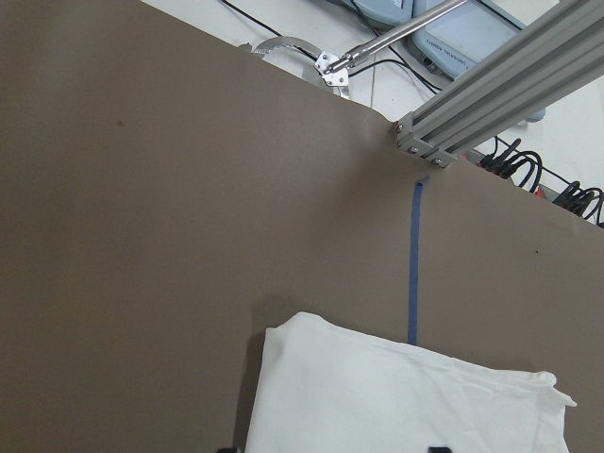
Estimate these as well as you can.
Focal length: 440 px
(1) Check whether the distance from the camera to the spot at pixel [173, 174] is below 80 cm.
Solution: Yes
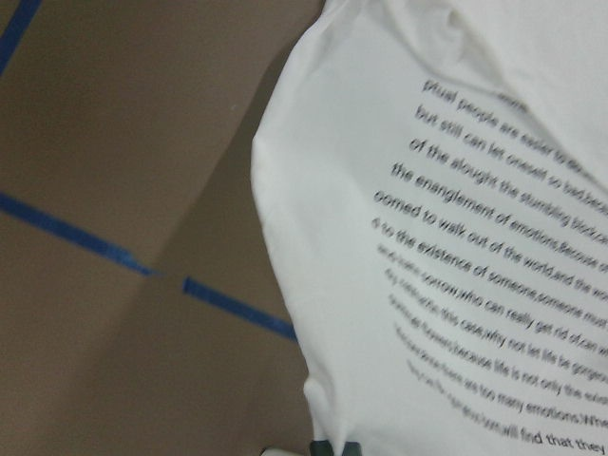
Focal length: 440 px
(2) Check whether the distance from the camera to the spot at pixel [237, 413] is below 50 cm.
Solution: Yes
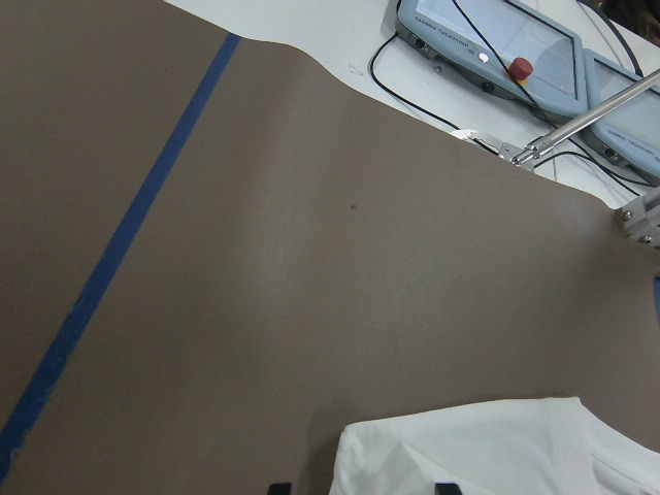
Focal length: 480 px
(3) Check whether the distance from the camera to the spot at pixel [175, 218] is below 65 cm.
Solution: Yes
